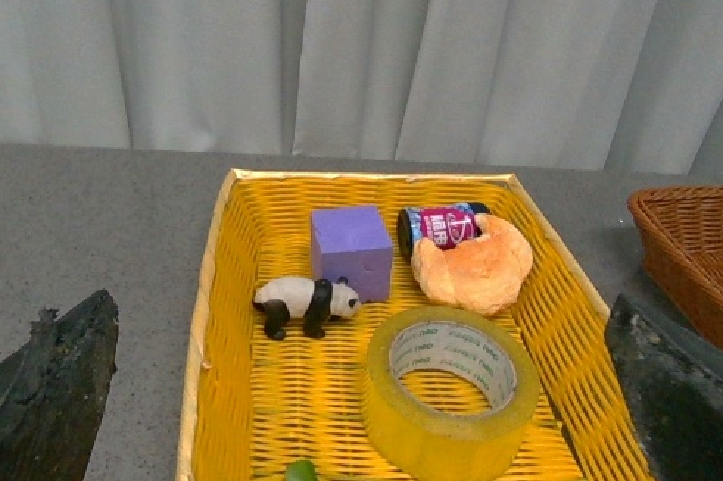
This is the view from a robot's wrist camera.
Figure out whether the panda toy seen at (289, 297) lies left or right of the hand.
Left.
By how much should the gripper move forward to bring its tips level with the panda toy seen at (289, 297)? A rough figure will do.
27cm.
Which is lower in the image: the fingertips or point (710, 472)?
Point (710, 472).
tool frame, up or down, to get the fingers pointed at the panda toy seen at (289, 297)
Down.
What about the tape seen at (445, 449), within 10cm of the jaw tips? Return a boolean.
False
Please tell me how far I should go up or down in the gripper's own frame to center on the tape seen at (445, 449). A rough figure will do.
Down 23cm.
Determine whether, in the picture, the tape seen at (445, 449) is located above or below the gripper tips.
Below.
